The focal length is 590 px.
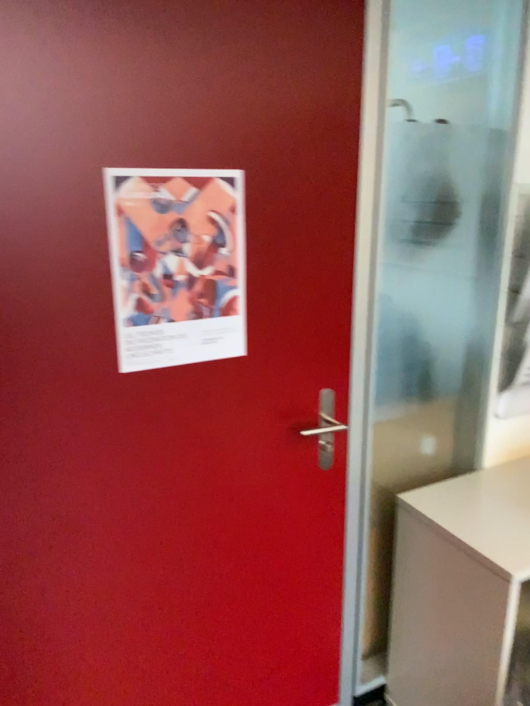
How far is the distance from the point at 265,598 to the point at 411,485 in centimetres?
63

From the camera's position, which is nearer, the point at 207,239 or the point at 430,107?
the point at 207,239

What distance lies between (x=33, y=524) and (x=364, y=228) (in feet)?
3.30

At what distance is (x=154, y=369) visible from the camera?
1.28m

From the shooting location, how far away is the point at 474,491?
176 centimetres

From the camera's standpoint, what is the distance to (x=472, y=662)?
1549mm

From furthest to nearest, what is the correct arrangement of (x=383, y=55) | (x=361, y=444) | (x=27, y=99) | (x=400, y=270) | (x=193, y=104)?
(x=400, y=270) > (x=361, y=444) > (x=383, y=55) > (x=193, y=104) > (x=27, y=99)

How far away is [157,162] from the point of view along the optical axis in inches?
46.4

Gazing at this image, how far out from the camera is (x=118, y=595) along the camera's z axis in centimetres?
137

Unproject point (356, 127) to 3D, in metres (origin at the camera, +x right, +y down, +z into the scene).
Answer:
(0.21, -0.51, 1.36)

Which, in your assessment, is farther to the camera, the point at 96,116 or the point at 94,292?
the point at 94,292

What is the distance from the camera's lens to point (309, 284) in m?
1.40

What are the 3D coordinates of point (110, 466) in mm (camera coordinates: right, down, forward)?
(-337, 266, 1287)

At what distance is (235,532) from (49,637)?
0.47m

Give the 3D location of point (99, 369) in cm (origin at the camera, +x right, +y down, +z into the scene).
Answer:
(-34, 5, 123)

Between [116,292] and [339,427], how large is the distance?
0.69 metres

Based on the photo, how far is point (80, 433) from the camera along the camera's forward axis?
1239 millimetres

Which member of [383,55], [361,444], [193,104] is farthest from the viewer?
[361,444]

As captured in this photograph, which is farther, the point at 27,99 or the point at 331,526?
the point at 331,526

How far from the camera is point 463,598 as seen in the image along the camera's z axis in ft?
5.07

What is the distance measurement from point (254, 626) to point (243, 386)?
2.26 ft

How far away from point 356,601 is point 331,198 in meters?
1.15

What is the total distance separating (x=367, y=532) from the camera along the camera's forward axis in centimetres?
171
